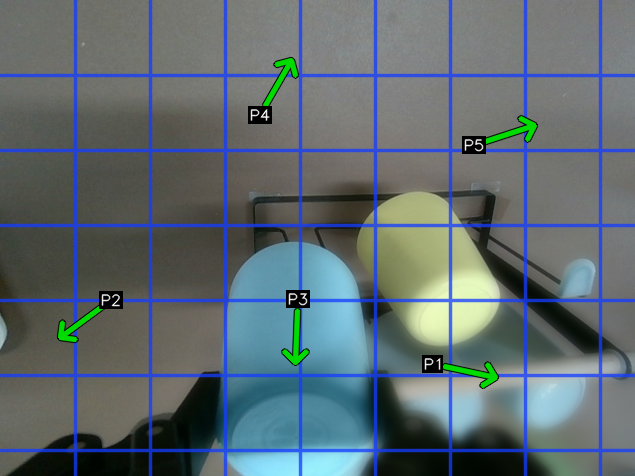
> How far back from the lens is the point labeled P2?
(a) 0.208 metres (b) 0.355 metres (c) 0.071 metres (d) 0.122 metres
(b)
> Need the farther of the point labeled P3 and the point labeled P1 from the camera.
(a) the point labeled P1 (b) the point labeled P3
(a)
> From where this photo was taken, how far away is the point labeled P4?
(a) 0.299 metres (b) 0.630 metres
(a)
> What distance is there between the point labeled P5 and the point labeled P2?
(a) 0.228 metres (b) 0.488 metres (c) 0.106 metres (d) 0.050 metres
(b)
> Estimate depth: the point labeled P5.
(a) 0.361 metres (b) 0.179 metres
(a)
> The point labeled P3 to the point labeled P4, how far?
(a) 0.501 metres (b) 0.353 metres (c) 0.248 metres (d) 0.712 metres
(c)
